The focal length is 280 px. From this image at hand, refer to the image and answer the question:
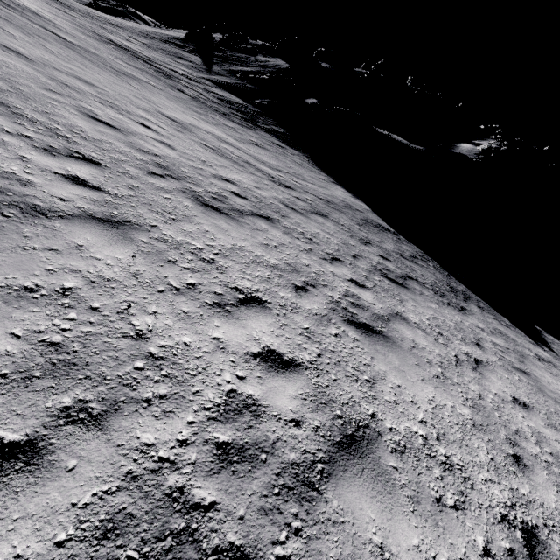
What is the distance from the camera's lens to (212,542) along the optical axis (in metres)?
1.73

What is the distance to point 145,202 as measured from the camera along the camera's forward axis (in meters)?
4.93

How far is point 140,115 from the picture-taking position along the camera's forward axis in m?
9.75

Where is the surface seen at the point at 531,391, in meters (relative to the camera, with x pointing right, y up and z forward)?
(6.07, -2.69, 6.76)

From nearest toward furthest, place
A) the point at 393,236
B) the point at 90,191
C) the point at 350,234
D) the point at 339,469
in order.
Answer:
the point at 339,469 < the point at 90,191 < the point at 350,234 < the point at 393,236

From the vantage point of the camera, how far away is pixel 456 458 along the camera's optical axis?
350 cm

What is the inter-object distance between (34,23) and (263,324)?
1931 cm

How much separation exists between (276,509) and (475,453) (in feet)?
10.6

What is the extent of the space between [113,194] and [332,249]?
18.5 ft

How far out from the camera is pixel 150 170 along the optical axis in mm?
6258

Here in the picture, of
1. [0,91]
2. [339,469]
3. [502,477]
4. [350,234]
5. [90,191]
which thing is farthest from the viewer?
[350,234]

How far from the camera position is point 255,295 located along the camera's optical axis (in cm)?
425

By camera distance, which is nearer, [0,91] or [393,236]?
[0,91]

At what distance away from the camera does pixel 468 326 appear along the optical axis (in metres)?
8.68

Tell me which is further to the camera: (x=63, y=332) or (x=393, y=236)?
(x=393, y=236)

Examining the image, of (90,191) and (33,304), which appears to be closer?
(33,304)

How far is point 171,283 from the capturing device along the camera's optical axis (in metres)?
3.50

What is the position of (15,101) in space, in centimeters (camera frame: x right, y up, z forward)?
(-533, 360, 564)

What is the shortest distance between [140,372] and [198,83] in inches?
1086

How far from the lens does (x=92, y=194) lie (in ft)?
14.0

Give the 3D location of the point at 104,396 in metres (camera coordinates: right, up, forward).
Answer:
(-1.31, -0.87, 2.09)

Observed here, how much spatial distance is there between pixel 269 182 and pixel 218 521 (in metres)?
11.0

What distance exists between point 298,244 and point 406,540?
5709 mm
